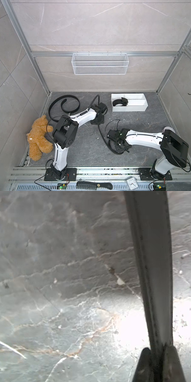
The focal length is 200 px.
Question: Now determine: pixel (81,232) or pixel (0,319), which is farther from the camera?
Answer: pixel (0,319)

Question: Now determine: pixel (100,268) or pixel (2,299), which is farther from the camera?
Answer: pixel (2,299)

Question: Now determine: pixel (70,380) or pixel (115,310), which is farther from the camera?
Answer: pixel (70,380)

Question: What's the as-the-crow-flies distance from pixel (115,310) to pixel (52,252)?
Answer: 1.9 inches

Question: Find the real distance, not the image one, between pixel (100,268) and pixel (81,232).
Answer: 0.8 inches

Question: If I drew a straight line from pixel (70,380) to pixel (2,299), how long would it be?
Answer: 2.5 inches

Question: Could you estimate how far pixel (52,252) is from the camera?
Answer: 5.0 inches

